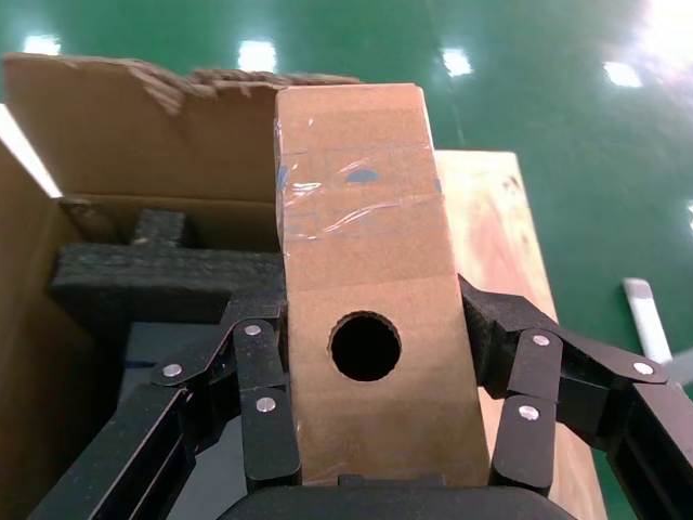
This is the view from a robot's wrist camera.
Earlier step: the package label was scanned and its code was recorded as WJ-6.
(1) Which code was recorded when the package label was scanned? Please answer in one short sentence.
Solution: The recorded code was WJ-6.
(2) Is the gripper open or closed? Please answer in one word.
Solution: Open
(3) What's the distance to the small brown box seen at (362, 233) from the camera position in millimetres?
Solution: roughly 137 mm
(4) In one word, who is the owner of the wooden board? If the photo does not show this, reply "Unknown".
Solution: Unknown
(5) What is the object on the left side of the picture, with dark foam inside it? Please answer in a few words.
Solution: An open cardboard box
